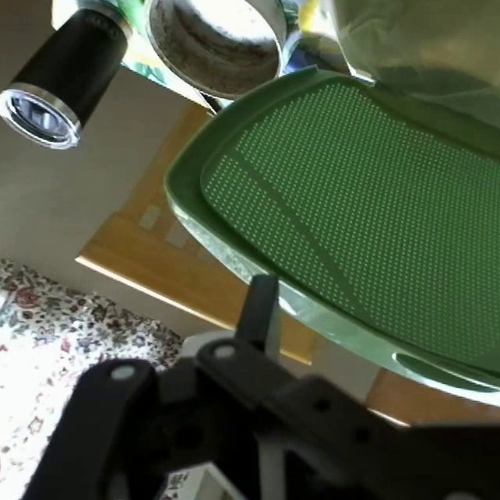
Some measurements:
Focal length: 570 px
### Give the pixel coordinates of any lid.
<410, 220>

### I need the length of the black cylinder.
Approximately 17.8 centimeters

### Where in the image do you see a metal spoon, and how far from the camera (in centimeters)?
Not in this picture

